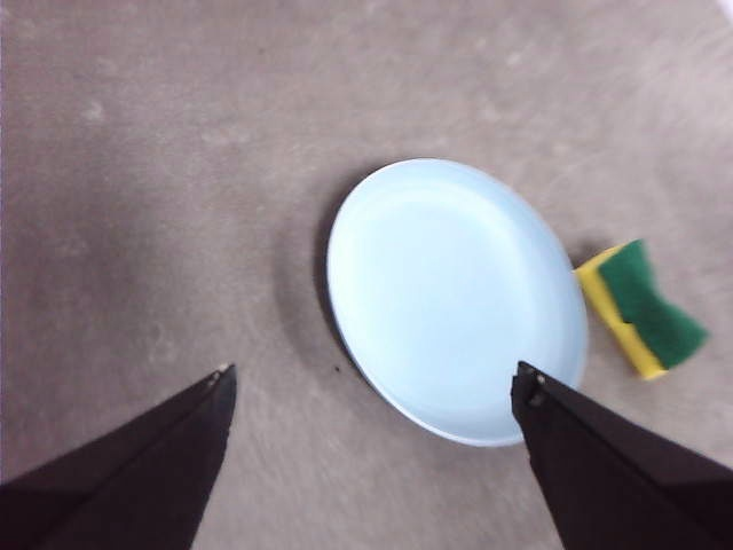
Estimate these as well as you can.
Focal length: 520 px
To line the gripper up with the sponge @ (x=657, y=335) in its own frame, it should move 22.2 cm to the right and 11.8 cm down.
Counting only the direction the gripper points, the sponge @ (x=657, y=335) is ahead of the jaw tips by 26.6 cm.
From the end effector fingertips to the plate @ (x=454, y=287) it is 26.8 cm.
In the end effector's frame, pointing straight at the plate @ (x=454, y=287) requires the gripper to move down.
